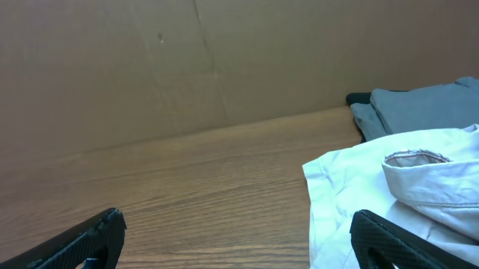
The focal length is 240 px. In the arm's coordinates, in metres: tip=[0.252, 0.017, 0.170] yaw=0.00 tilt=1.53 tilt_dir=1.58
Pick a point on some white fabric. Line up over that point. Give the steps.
White fabric: pixel (431, 171)
Where the gripper would land: below the image
Gap right in the image ≈ 0.154 m
Gap up in the image ≈ 0.105 m
Image right, in the arm's axes = (cos(yaw), sin(yaw)) = (cos(0.00), sin(0.00)) = (1.000, 0.000)
Image up, in the arm's axes = (-sin(yaw), cos(yaw)) = (0.000, 1.000)
Move = gap right * image right + gap up * image up = 0.154 * (1.000, 0.000) + 0.105 * (0.000, 1.000) = (0.154, 0.105) m
New position = tip + move = (0.252, 0.017) + (0.154, 0.105) = (0.406, 0.122) m
Length of the move = sqrt(0.154^2 + 0.105^2) = 0.186 m
Already lined up (within 0.02 m)? 0.186 >= 0.02, so no
